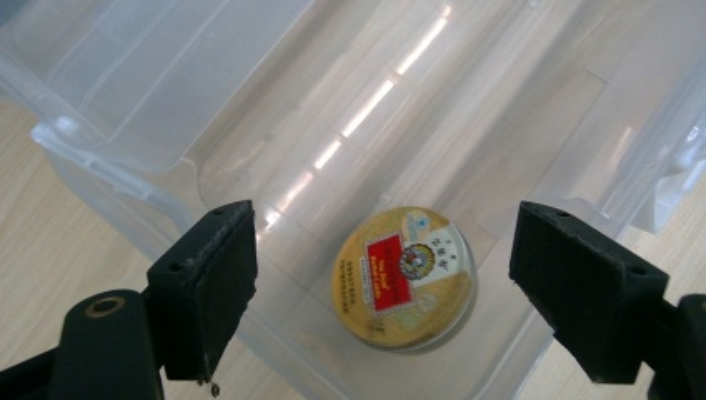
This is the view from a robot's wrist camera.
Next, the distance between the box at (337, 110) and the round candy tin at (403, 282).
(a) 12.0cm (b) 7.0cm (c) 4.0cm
(a)
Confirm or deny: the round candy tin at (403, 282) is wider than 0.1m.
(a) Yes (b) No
(b)
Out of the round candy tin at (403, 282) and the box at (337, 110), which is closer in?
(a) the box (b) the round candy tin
(b)
